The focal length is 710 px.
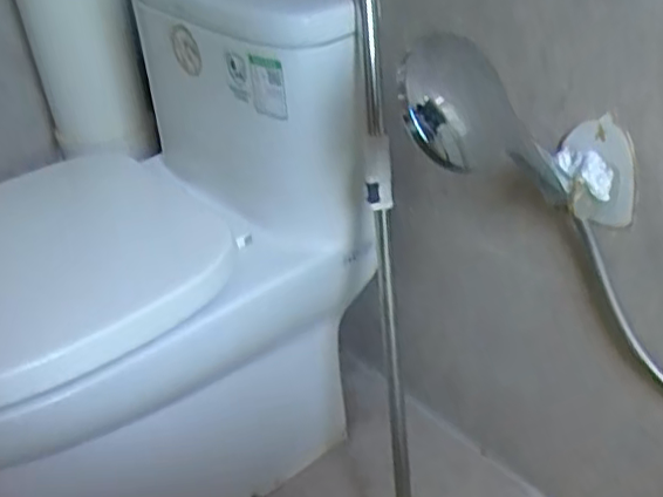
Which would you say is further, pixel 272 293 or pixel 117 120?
pixel 117 120

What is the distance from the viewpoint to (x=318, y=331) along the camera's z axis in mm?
917

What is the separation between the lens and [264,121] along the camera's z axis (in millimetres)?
796

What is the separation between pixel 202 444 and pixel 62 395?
27.8 centimetres

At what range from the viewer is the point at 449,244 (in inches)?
35.51

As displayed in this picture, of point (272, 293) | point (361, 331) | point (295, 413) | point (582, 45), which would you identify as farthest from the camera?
point (361, 331)

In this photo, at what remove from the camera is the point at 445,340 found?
40.65 inches

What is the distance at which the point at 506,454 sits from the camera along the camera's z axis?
1.047 meters

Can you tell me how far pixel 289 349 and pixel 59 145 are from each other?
547 mm

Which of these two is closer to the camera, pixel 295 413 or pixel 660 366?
pixel 660 366

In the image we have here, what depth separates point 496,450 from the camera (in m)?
1.050

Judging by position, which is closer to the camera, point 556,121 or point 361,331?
point 556,121

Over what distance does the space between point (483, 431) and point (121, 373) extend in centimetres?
58.2

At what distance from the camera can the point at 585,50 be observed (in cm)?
70.6

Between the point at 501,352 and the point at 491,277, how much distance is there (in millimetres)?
132

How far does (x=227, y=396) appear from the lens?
87.5 centimetres

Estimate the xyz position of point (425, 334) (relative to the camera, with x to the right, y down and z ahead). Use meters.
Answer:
(0.139, 0.127, 1.044)

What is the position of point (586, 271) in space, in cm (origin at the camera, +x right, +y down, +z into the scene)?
(28.3, 2.5, 78.9)

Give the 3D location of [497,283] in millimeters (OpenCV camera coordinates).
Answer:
(215, 45, 920)

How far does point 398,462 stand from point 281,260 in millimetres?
286

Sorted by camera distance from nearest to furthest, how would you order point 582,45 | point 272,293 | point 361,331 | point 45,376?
point 45,376 < point 582,45 < point 272,293 < point 361,331

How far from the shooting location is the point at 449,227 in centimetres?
87.9

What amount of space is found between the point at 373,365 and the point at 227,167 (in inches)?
15.59
